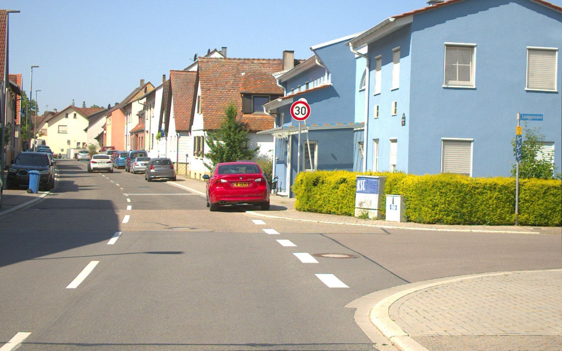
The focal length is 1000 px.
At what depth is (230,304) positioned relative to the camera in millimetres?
10821

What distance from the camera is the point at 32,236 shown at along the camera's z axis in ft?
63.9

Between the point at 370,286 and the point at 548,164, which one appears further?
the point at 548,164

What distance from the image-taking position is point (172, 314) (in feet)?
32.8

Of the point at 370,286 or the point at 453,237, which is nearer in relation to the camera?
the point at 370,286

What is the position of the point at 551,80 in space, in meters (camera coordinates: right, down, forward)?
(8.02, -2.67, 29.60)

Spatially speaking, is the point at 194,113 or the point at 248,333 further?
the point at 194,113

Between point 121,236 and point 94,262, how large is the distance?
5035 millimetres

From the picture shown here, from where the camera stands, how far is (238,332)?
29.6ft

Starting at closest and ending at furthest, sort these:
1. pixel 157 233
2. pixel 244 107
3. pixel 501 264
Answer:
pixel 501 264 → pixel 157 233 → pixel 244 107

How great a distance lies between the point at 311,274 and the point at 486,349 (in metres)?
5.76

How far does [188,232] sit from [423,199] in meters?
6.72

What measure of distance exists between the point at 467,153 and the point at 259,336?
21.3 m

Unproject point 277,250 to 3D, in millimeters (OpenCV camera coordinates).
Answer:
(-36, 1350, 17273)

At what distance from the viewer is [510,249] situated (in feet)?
61.2

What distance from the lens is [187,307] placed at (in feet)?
34.7

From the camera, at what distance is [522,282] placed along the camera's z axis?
43.7 feet

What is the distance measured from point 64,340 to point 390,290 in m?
5.04

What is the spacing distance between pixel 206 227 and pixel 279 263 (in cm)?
764

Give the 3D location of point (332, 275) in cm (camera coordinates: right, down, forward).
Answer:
(74, 142, 1392)

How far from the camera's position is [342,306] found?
1089 centimetres

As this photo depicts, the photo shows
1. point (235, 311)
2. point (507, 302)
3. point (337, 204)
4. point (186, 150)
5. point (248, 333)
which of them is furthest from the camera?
point (186, 150)

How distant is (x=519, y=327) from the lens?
937cm
